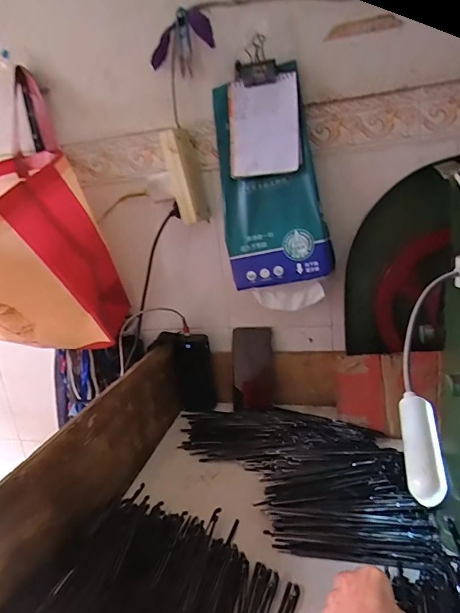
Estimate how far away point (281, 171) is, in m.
0.617
